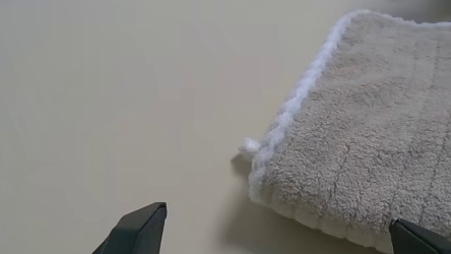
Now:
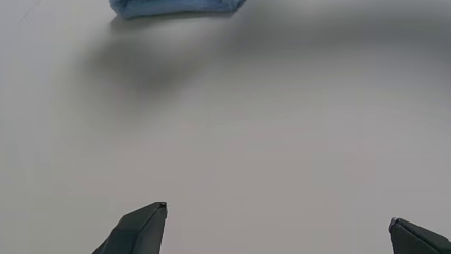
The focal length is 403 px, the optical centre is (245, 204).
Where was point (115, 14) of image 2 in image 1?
out of view
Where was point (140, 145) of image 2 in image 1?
[227, 68]
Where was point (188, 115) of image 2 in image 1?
[287, 52]
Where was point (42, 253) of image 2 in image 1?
[93, 147]
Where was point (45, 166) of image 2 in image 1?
[118, 57]
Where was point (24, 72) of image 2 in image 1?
out of view
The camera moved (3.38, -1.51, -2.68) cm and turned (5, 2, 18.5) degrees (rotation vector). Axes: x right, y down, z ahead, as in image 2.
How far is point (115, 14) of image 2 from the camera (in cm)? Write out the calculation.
Same point in image 1: out of view, so can't triangulate
Depth ≈ 43.9 cm
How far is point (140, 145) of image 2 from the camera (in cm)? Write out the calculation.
Same point in image 1: (227, 68)
Lens distortion: small
Corrected for the turn = (227, 68) rotated by (-5, -2, -18.5) degrees = (178, 120)
Disparity in x = 178 - 140 = 38 px
Pixels from centre = 178 - 245 = -67 px
Depth = (focal length × move right - pixels from centre × move ahead) / disparity = (403 × 3.38 - (-67) × (-2.68)) / 38 = (1362.14 - 179.56) / 38 = 1182.58 / 38 = 31.1 cm
